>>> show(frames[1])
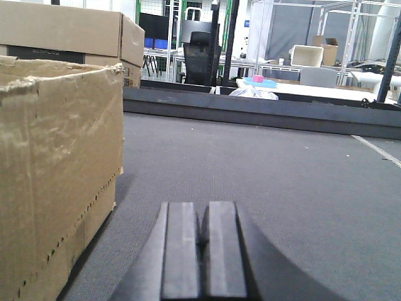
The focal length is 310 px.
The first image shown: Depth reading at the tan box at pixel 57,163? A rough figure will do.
Roughly 255 millimetres from the viewpoint.
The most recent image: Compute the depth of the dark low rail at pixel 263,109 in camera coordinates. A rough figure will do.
944 millimetres, roughly.
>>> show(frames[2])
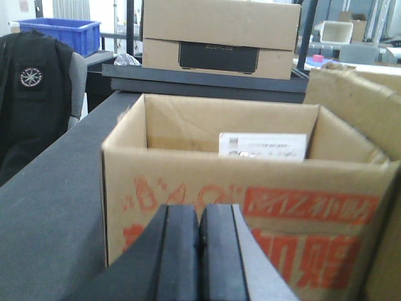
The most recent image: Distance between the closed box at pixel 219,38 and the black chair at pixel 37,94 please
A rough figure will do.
Just about 648 millimetres.
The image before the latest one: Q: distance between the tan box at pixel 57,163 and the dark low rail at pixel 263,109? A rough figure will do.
About 764 millimetres.
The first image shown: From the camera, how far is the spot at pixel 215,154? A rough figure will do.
About 654 millimetres.
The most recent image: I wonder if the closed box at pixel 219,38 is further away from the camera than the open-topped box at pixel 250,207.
Yep.
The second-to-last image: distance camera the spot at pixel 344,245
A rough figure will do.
The depth is 385 millimetres.
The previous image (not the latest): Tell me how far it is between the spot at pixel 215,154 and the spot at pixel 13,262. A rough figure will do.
They're about 475 millimetres apart.
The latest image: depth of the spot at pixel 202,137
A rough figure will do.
Somewhere near 353 millimetres.
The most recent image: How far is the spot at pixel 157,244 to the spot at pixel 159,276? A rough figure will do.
About 12 millimetres apart.
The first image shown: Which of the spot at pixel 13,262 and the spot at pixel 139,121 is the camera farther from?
The spot at pixel 139,121 is further away.
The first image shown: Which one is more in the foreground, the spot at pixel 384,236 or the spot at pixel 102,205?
The spot at pixel 102,205 is the nearer one.
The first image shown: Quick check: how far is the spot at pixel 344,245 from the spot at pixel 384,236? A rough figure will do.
112 millimetres
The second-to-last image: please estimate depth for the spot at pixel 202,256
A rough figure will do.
Roughly 86 millimetres from the viewpoint.
